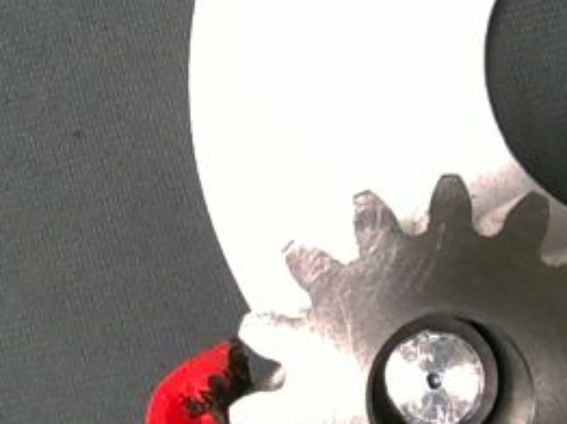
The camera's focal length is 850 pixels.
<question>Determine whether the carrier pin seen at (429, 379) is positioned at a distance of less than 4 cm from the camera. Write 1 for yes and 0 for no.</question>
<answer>0</answer>
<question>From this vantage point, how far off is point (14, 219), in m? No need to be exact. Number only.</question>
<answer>0.13</answer>
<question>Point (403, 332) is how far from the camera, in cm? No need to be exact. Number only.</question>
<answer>8</answer>
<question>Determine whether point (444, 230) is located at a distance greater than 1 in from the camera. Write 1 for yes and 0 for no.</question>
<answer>1</answer>
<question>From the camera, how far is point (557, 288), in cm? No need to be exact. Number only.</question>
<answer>8</answer>
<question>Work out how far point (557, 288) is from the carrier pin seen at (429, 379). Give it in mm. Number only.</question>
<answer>15</answer>
